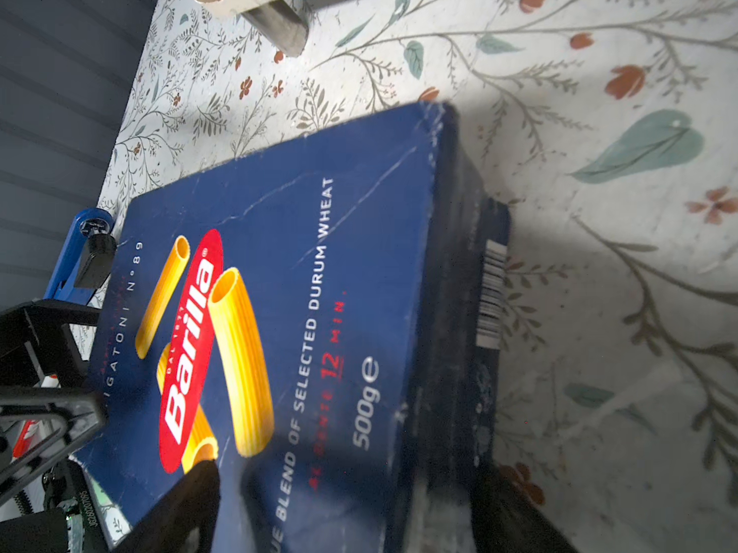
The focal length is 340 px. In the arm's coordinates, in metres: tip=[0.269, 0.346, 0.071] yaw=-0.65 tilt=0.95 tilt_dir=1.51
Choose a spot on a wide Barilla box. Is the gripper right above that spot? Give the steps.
Wide Barilla box: pixel (296, 345)
Where the gripper would land: (340, 480)
Gap right in the picture ~ -0.004 m
Gap up in the picture ~ 0.033 m
Picture right, in the arm's axes = (cos(yaw), sin(yaw)) = (cos(-0.65), sin(-0.65)) = (0.796, -0.605)
Picture up, in the arm's axes = (-sin(yaw), cos(yaw)) = (0.605, 0.796)
Move = gap right * picture right + gap up * picture up = -0.004 * (0.796, -0.605) + 0.033 * (0.605, 0.796) = (0.017, 0.029) m
New position = tip + move = (0.269, 0.346) + (0.017, 0.029) = (0.286, 0.375) m
Length of the move = sqrt(0.017**2 + 0.029**2) = 0.034 m
Lined up (within 0.02 m)? 0.034 >= 0.02, so no
